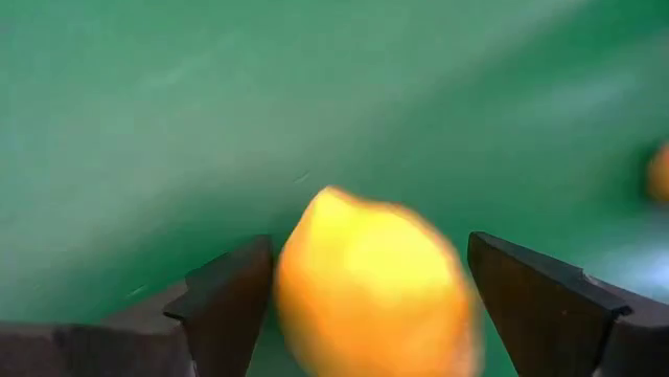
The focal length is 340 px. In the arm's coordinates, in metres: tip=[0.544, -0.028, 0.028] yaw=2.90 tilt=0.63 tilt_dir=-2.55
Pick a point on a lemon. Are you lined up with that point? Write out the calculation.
Lemon: at (372, 288)
Where the gripper would land if lowered straight down: (368, 250)
Offset right in the image ≈ -0.008 m
Offset up in the image ≈ -0.009 m
Image right, in the arm's axes = (cos(yaw), sin(yaw)) = (cos(2.90), sin(2.90)) = (-0.971, 0.239)
Image up, in the arm's axes = (-sin(yaw), cos(yaw)) = (-0.239, -0.971)
Move = offset right * image right + offset up * image up = -0.008 * (-0.971, 0.239) + (-0.009) * (-0.239, -0.971) = (0.010, 0.007) m
Target = tip + move = (0.544, -0.028) + (0.010, 0.007) = (0.554, -0.021) m
Distance to move = sqrt(0.010^2 + 0.007^2) = 0.012 m
Lined up (within 0.02 m)? 0.012 < 0.02, so yes
